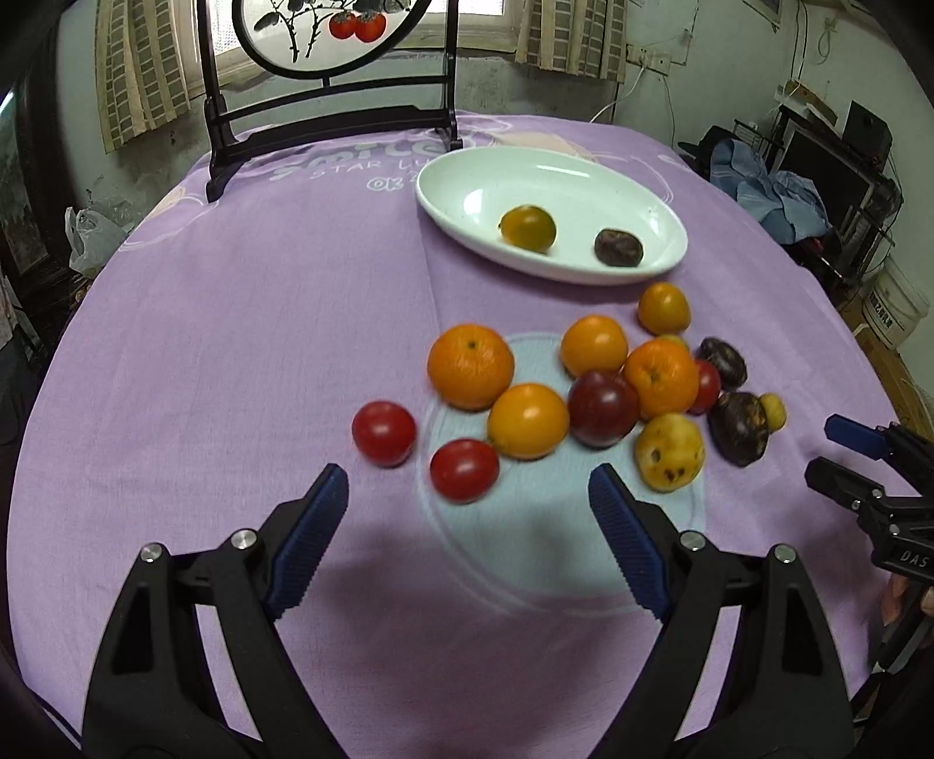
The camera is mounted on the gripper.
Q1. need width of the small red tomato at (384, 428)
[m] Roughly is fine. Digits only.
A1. 0.03

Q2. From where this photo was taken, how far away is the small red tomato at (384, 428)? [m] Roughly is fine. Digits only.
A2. 0.15

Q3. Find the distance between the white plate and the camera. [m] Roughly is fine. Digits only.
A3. 0.33

